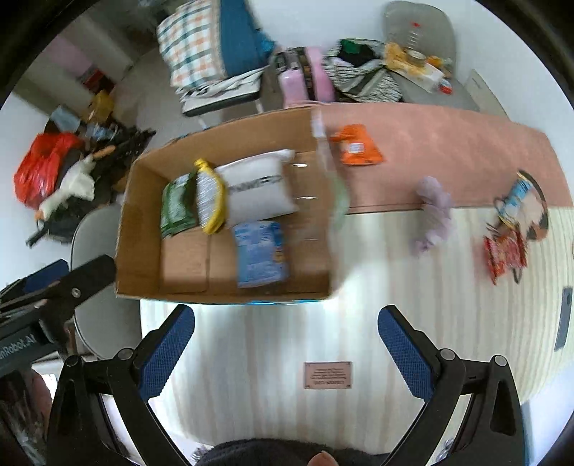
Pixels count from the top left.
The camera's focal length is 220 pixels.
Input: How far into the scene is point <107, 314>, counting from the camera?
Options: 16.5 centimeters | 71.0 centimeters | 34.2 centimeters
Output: 34.2 centimeters
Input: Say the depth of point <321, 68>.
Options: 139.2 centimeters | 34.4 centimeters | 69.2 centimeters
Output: 69.2 centimeters
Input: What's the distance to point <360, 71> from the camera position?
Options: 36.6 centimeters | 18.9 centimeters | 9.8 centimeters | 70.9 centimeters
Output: 70.9 centimeters
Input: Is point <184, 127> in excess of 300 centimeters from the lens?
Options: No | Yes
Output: No
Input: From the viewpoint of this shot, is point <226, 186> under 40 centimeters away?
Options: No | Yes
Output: Yes
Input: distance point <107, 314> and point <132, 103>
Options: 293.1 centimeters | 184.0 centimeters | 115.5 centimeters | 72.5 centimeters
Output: 293.1 centimeters
